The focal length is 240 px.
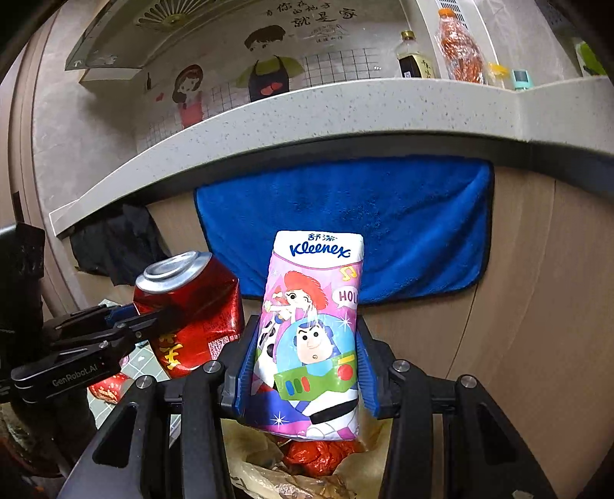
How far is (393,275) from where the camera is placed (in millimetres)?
251

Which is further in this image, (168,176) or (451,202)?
(168,176)

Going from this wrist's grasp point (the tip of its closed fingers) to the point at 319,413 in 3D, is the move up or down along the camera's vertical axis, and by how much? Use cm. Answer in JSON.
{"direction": "down", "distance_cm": 2.8}

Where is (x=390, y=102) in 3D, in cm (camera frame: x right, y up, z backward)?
(7.6, 14.0, -16.6)

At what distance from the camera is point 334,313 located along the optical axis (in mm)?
100

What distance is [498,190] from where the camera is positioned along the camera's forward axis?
180 millimetres

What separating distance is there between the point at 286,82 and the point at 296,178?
0.684 m

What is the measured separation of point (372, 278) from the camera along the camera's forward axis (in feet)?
0.861

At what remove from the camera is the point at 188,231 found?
0.327 metres

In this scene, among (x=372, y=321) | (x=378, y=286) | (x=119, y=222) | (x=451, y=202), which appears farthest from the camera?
(x=119, y=222)

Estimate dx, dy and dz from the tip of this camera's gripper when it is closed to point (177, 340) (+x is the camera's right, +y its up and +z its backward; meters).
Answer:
(-0.094, -0.022, -0.018)

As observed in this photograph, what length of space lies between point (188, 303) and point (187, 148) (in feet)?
0.654

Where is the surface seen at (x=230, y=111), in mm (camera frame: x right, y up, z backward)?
(-80, 158, -208)

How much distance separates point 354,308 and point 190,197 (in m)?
0.289

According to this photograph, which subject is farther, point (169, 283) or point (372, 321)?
point (372, 321)

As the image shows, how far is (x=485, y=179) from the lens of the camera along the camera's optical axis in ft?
0.581

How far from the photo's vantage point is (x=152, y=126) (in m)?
0.866

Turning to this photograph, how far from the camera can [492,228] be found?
7.86 inches

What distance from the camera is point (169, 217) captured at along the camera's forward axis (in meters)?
0.328

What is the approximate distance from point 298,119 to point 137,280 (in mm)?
199

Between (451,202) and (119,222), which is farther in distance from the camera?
(119,222)

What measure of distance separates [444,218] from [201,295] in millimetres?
233

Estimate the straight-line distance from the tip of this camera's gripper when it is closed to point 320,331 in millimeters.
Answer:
34

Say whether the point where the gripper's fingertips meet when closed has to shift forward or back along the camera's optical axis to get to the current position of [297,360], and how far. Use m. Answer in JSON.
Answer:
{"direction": "back", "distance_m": 0.038}

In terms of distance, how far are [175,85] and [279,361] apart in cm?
121.4

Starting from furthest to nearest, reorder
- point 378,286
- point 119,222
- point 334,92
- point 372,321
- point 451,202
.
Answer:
point 119,222
point 372,321
point 378,286
point 451,202
point 334,92

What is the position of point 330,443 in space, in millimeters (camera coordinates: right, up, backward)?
(33, -235, -232)
